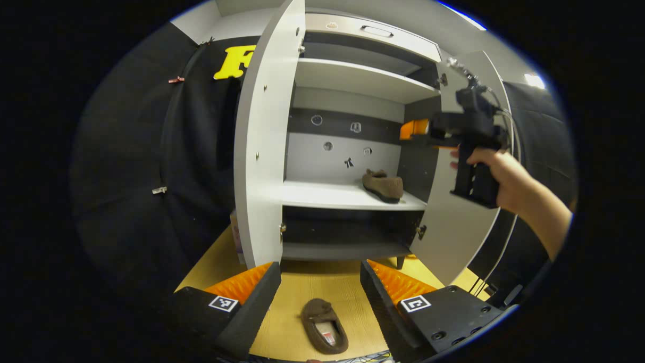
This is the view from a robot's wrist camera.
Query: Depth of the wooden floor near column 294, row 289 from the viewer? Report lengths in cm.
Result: 46 cm
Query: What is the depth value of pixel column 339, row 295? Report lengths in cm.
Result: 45 cm
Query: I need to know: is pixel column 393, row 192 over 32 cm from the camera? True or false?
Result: true
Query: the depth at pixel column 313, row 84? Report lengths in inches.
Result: 22 in
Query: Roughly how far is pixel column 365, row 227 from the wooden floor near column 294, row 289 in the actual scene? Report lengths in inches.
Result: 16 in
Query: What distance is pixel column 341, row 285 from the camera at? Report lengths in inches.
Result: 19 in
